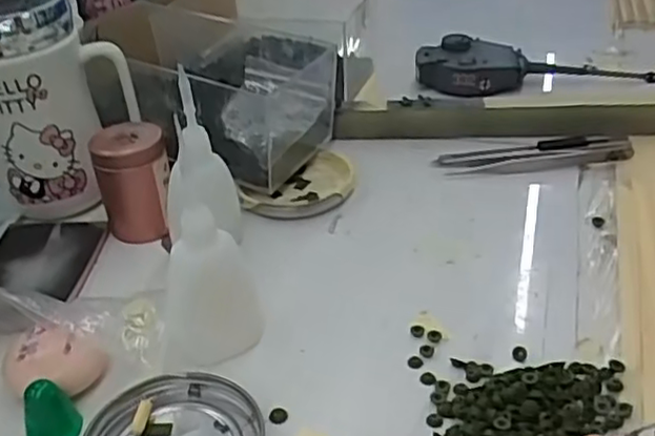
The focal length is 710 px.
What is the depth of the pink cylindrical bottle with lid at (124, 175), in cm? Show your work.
Edges: (121, 123), (148, 242)
True size ~ 7.7 cm
Apparent size = sqrt((148 - 121)**2 + (242 - 123)**2) = 122 px
Depth = focal length * true size / apparent size = 710 * 7.7 / 122 = 44.8 cm
